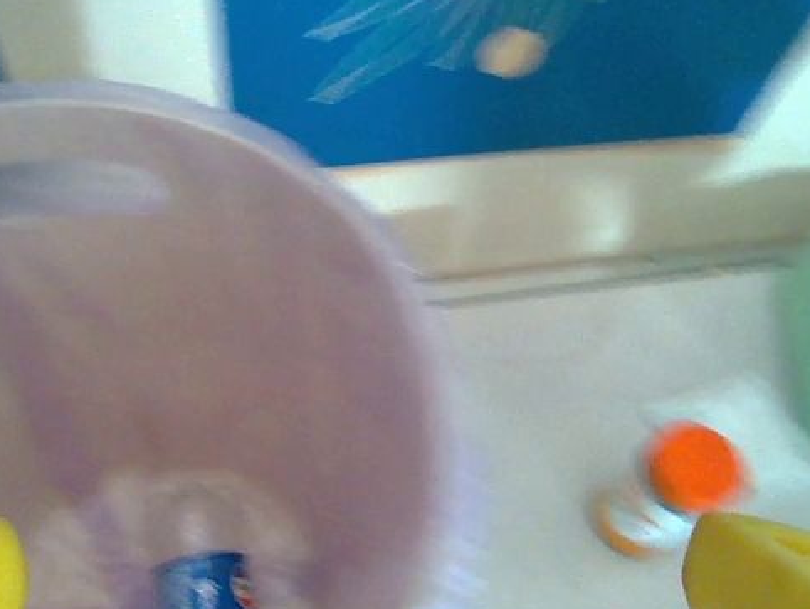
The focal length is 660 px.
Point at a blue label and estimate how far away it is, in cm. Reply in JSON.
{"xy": [200, 591], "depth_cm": 41.3}
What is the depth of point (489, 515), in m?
0.469
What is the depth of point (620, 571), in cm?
45.1
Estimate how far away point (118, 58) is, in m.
0.381
